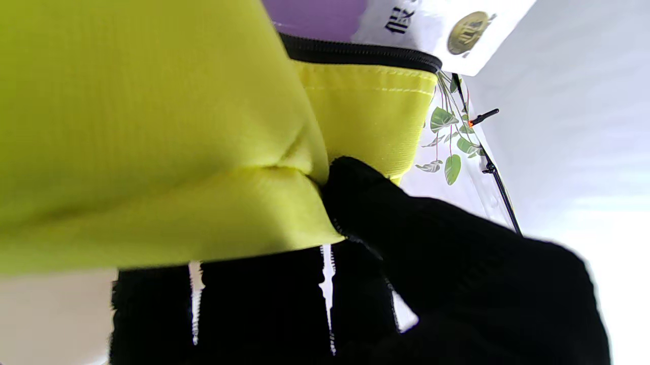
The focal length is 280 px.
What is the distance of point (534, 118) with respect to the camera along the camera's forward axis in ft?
2.736

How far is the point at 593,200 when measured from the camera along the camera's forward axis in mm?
806

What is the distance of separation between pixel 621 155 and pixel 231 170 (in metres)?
1.085

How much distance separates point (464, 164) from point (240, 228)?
39.04 inches

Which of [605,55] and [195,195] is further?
[605,55]

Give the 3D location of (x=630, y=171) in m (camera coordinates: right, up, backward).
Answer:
(0.861, 0.028, -0.733)

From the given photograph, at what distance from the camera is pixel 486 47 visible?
0.585 ft

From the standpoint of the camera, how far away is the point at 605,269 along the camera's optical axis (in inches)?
33.29

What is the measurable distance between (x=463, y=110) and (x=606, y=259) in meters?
0.629

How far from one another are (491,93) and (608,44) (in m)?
0.272

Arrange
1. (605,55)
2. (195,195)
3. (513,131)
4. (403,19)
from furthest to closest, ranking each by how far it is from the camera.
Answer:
(513,131), (605,55), (403,19), (195,195)

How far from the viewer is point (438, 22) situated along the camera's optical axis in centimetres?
15.6

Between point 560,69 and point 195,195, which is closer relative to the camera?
point 195,195

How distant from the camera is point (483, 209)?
36.13 inches

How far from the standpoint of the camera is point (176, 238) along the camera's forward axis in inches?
2.88

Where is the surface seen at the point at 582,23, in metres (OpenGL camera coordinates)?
(0.692, 0.407, -0.696)

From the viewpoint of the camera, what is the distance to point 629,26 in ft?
2.115
